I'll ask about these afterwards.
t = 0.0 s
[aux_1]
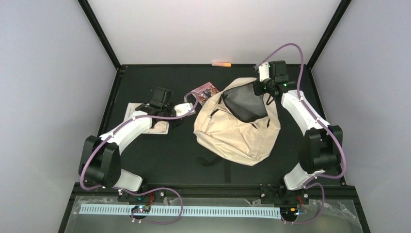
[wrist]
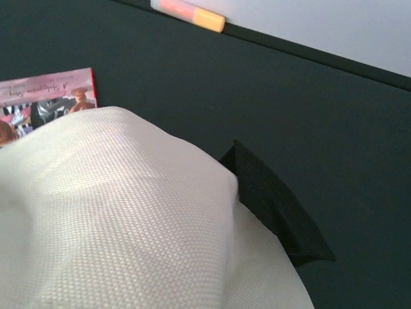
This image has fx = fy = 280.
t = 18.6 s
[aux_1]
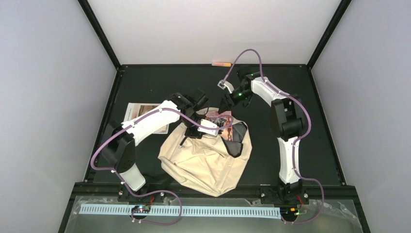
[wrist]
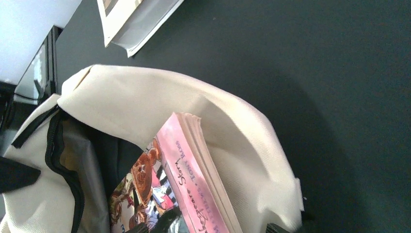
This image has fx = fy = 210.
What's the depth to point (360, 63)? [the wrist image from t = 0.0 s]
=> 37.7 centimetres
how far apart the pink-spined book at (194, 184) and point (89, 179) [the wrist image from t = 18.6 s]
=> 16.4 centimetres
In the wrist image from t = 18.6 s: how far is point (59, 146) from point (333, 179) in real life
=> 24.5 centimetres
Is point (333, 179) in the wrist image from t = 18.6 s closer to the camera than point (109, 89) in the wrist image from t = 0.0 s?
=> yes
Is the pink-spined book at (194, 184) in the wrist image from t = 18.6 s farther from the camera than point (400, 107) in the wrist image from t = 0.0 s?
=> no
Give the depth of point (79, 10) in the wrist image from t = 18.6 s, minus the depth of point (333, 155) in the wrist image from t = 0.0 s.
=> 19.4 centimetres
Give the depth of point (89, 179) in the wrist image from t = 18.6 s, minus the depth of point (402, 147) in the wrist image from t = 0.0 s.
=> -8.7 centimetres
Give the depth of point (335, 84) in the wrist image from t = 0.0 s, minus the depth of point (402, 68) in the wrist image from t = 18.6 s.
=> 22.4 centimetres
